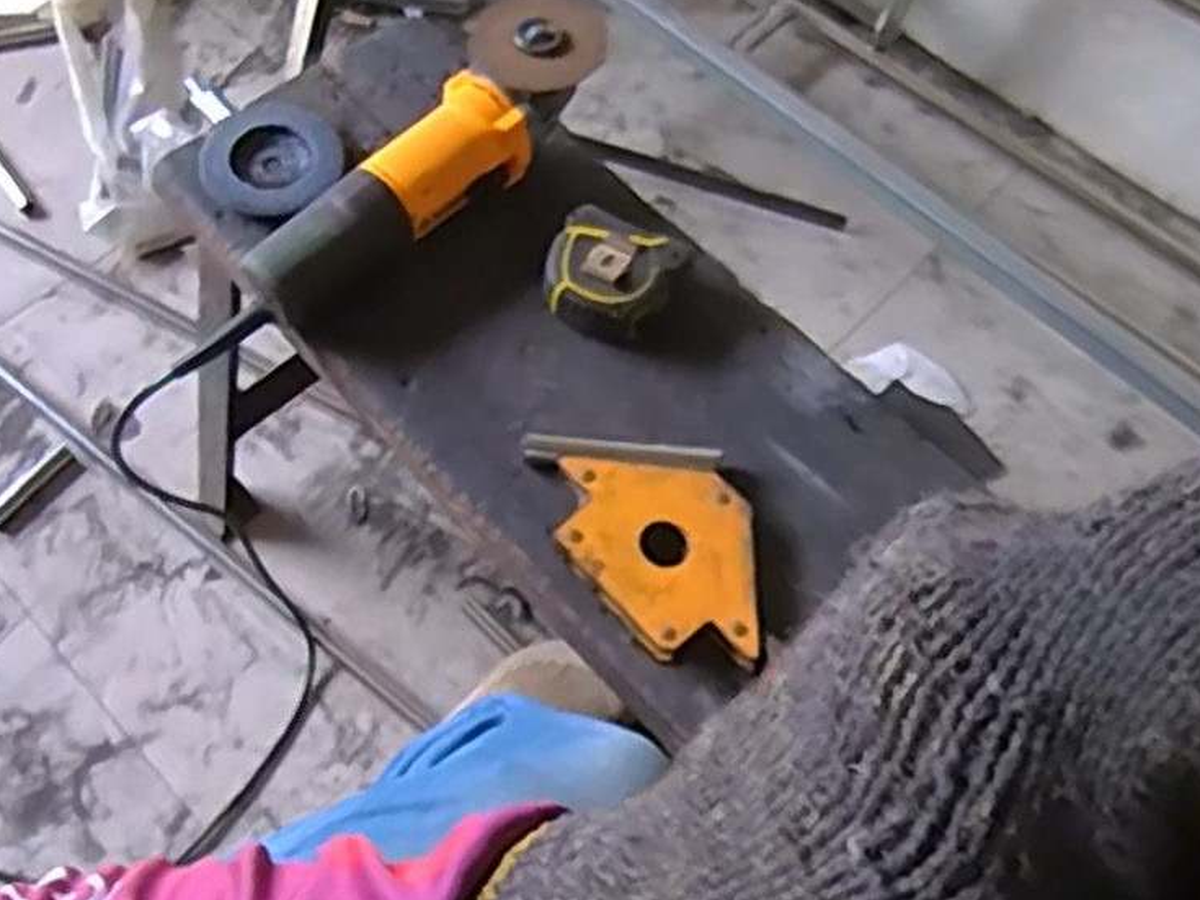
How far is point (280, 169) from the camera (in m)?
0.81
